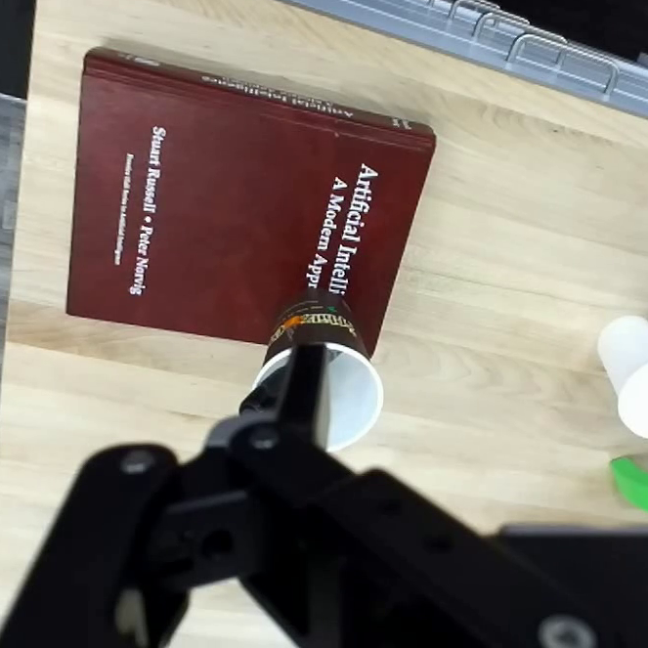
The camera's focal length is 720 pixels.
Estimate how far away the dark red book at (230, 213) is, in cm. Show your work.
True span ≈ 23.8 cm
Endpoints: (75, 178), (401, 252)
Apparent span = √((401 - 75)² + (252 - 178)²) = 334 px
Depth = focal length × true span / apparent span = 720 × 23.8 / 334 = 51.3 cm
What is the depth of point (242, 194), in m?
0.518
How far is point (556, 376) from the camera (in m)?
0.676
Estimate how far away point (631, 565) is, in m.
0.090
